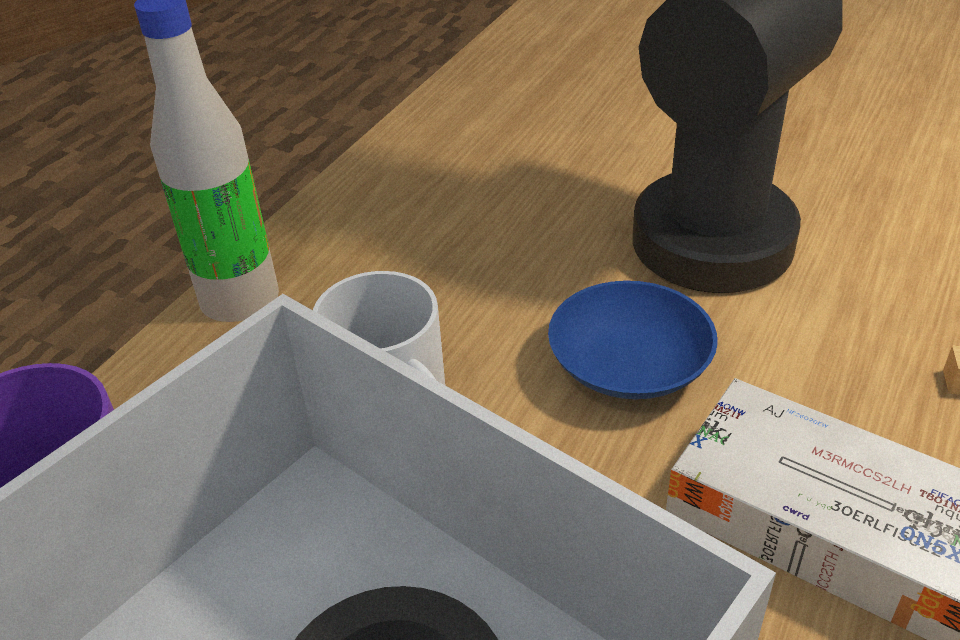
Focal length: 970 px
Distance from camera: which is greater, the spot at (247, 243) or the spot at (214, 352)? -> The spot at (247, 243) is the more distant one.
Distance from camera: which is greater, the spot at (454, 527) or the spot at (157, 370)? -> The spot at (157, 370) is the more distant one.
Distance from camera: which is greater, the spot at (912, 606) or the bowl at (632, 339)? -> The bowl at (632, 339) is the more distant one.
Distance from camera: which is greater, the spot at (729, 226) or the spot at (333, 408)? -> The spot at (729, 226) is the more distant one.
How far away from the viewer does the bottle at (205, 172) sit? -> Its depth is about 24.9 in.
